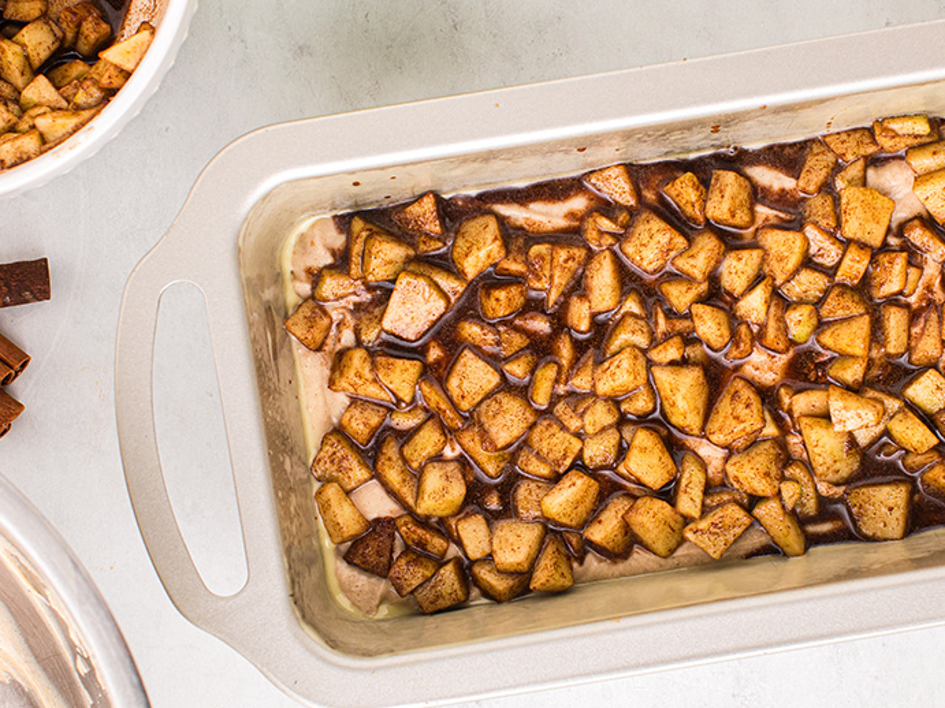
**How far does the camera sit from the metal loaf pan @ <674, 123>?**
34.1 centimeters

**How far does the camera sit from the baking pan handle @ <145, 444>?**
33.1 centimeters

**How far does the camera sit from the apple filling in pan @ <687, 365>?**
37.4 centimeters

**How far does the camera sit from point <495, 388>?**
37.6 centimeters

